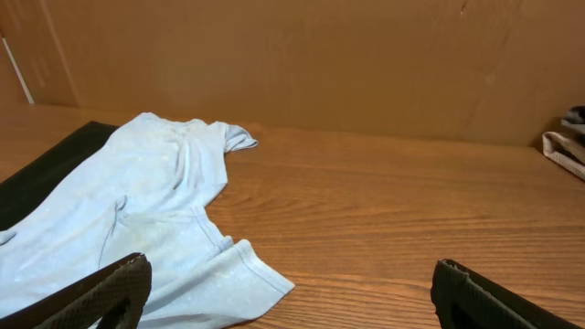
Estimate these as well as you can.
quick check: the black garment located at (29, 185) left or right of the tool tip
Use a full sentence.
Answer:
Relative to the end effector, the black garment located at (29, 185) falls on the left.
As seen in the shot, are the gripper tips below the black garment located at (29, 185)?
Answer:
Yes.
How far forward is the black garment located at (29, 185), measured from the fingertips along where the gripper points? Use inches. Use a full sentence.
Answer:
Counting only the direction the gripper points, the black garment located at (29, 185) is ahead of the jaw tips by 9.6 inches.
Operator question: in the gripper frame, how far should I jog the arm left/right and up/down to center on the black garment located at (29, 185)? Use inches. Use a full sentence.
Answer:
The alignment correction needed for the black garment located at (29, 185) in the end effector's frame is 12.8 inches to the left and 4.4 inches down.
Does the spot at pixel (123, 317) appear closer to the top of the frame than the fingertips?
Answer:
No.
